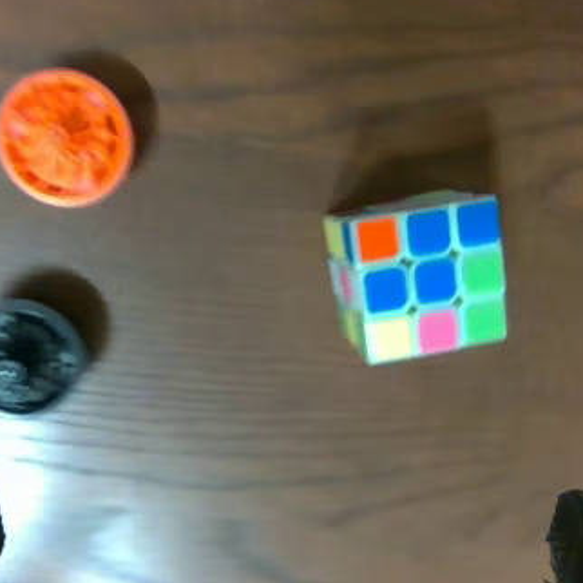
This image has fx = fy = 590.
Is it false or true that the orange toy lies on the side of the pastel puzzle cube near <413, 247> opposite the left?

false

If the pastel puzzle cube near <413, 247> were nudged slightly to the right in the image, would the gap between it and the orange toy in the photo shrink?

no

